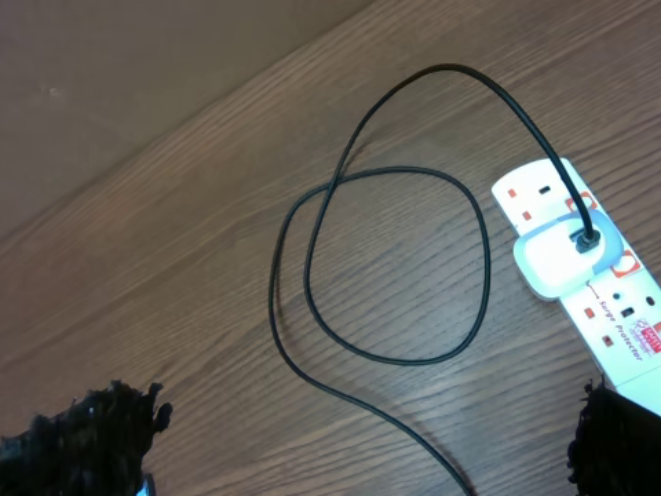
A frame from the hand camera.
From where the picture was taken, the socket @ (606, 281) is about 30.7 centimetres away.
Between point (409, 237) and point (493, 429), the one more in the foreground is point (493, 429).
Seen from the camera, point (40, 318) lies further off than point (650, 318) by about 26.4 centimetres.
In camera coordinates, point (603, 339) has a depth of 30.1 centimetres.
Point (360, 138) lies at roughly 44.3 centimetres from the camera.
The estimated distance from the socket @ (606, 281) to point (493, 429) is 14.1 centimetres.
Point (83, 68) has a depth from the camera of 44.2 centimetres.
